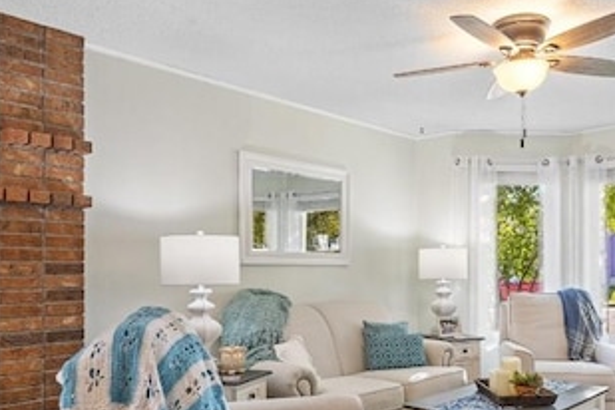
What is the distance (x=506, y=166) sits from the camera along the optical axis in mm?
5874

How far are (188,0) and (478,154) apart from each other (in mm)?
3426

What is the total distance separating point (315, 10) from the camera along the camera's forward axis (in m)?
3.26

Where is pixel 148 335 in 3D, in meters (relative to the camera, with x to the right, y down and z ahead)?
(-0.50, 0.42, 2.09)

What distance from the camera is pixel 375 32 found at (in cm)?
352

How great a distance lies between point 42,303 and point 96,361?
163 cm

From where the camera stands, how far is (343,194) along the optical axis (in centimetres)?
539

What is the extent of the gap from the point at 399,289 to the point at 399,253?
331 mm

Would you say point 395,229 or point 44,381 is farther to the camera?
point 395,229

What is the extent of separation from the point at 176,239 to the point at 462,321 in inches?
121

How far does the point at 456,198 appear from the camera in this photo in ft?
19.2

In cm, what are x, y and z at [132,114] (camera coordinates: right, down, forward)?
(-102, -52, 408)

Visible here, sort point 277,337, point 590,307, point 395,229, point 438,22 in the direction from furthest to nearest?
point 395,229 > point 590,307 > point 277,337 > point 438,22

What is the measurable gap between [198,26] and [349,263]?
249cm

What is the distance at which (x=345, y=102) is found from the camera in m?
4.99

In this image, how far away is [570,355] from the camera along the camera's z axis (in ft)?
15.6

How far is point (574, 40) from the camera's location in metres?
2.83

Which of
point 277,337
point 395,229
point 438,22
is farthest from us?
point 395,229

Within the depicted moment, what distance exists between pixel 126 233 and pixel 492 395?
7.56ft

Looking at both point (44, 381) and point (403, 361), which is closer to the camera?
point (44, 381)

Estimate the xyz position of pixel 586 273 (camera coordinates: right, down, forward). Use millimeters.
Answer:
(2478, 607, 5505)

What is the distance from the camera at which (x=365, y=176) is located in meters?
5.62

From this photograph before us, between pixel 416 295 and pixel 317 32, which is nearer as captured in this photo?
pixel 317 32
